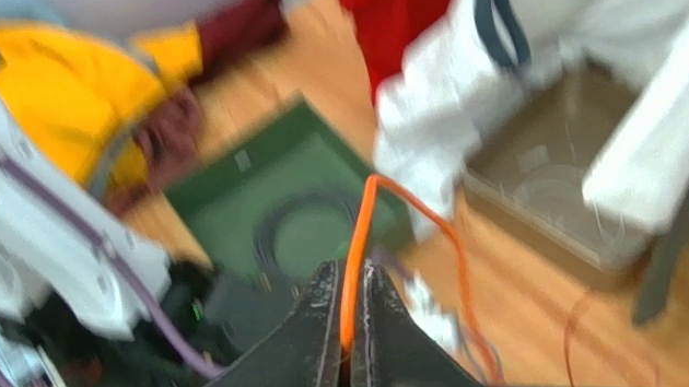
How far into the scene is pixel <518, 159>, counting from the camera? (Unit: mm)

Its depth is about 741 mm.

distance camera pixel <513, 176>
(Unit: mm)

Maybe 729 mm.

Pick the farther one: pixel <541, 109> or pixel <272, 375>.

Pixel <541, 109> is the farther one.

